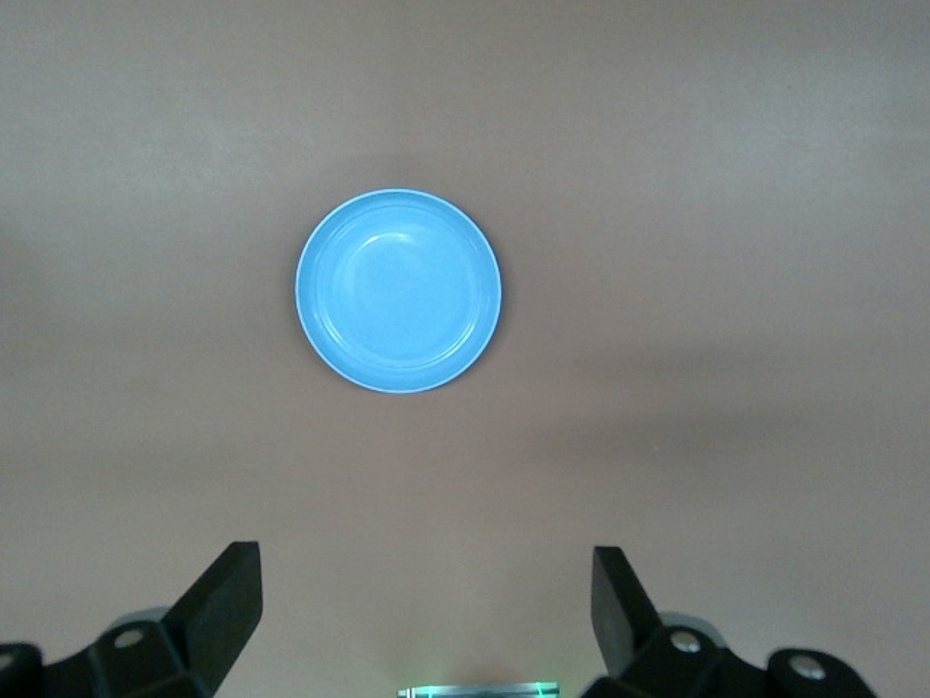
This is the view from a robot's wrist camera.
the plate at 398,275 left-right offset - 5.5 centimeters left
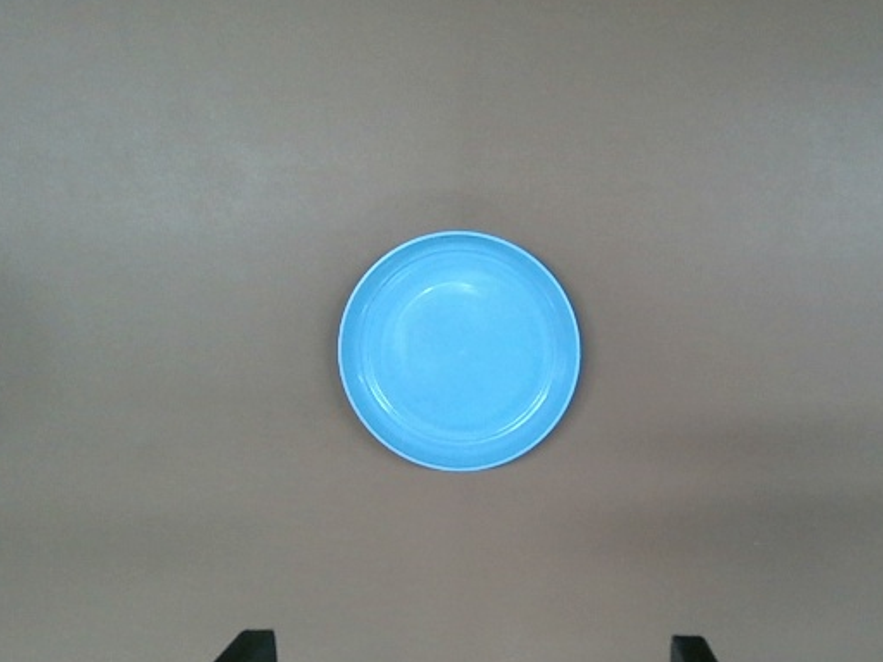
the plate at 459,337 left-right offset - 4.0 centimeters left
